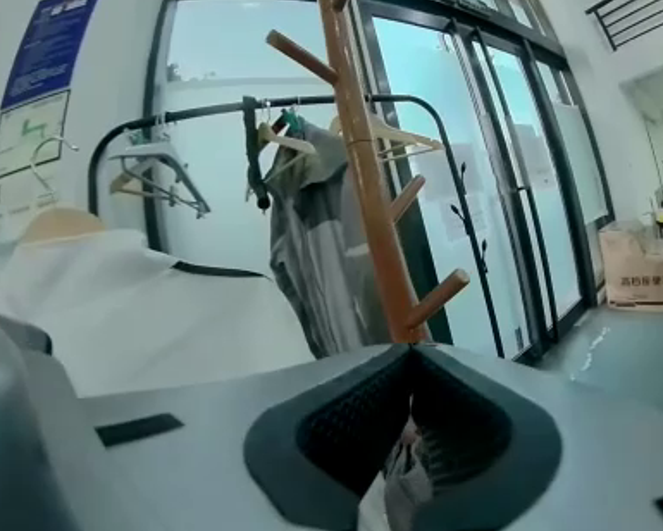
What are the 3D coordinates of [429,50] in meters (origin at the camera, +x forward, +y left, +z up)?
(1.131, -0.507, 1.269)

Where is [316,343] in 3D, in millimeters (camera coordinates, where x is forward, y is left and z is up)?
(761, 48, -219)

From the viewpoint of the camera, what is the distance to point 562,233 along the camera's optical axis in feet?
4.807

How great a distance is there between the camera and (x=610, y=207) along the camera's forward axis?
1.674 meters

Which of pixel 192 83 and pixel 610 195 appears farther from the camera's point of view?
pixel 610 195

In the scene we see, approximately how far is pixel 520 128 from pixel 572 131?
0.977 m

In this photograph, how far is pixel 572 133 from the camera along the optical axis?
1.504m

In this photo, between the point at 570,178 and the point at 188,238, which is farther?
the point at 570,178

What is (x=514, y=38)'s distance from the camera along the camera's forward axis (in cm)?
124.4

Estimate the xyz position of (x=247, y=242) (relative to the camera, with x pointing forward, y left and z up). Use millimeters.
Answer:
(990, 311, 79)

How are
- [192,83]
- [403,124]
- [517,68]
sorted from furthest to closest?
[517,68] → [403,124] → [192,83]

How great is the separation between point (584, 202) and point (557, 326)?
1.247 meters

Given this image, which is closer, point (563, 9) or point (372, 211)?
point (372, 211)

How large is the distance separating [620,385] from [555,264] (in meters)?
0.955

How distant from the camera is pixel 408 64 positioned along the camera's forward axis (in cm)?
110.6

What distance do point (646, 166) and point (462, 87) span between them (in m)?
3.157

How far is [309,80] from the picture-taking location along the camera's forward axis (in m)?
1.032

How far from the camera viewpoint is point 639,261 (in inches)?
41.55

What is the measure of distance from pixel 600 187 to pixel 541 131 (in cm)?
121.4

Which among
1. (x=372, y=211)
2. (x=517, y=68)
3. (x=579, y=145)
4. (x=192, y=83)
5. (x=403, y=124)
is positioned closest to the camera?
(x=372, y=211)

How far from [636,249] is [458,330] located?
157.6cm

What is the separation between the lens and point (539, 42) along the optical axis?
1.298 m

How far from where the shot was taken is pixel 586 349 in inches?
47.89
